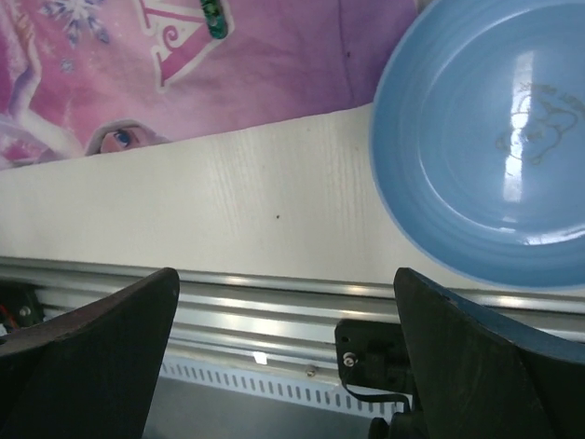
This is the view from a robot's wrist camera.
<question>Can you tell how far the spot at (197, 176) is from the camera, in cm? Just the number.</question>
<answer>32.0</answer>
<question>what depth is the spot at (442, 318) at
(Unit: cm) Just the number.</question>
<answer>10.3</answer>
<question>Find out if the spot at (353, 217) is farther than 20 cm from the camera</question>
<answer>yes</answer>
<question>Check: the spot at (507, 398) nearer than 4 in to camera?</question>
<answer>yes</answer>
